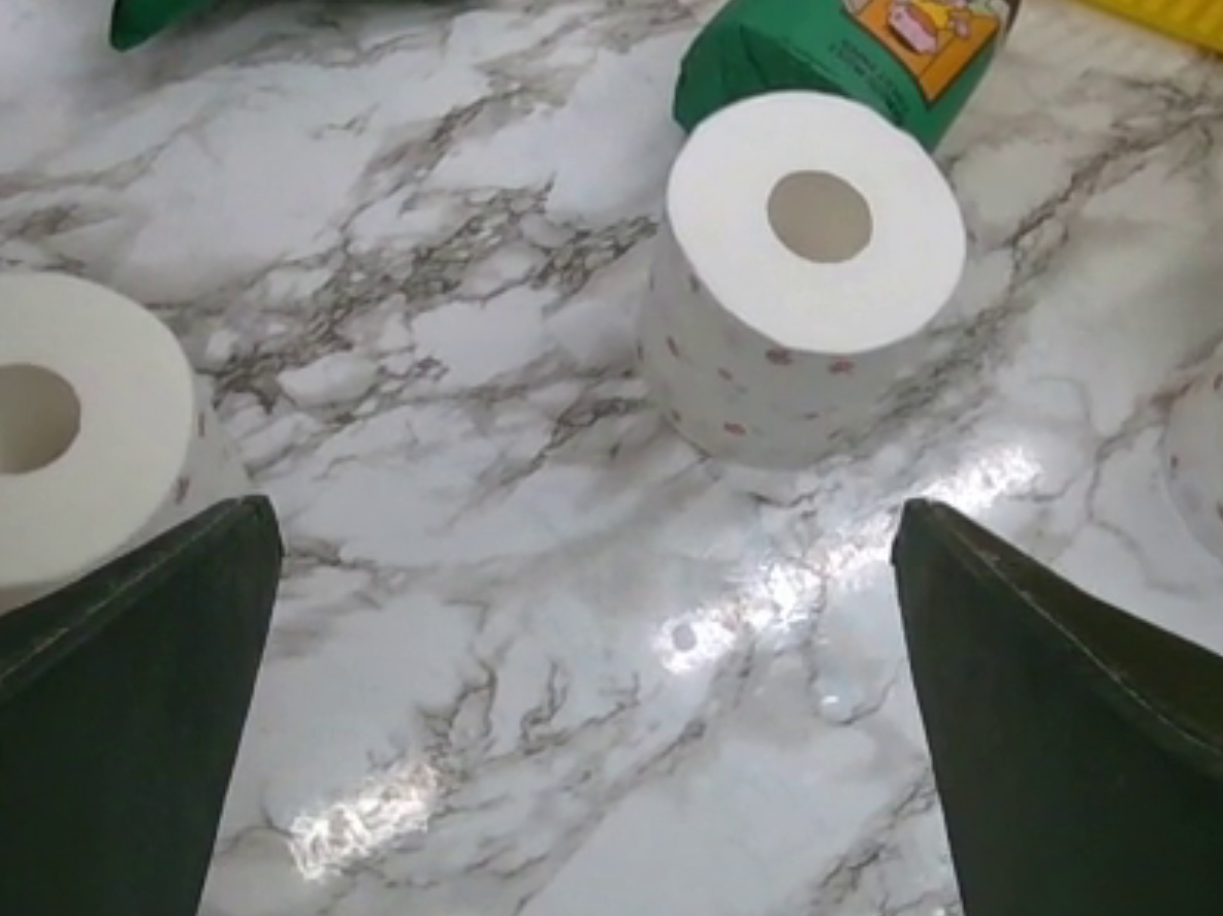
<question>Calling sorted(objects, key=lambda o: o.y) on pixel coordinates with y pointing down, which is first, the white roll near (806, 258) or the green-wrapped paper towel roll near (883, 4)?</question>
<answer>The green-wrapped paper towel roll.</answer>
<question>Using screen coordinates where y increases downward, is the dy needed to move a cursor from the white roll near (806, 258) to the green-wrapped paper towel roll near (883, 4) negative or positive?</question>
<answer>Negative.</answer>
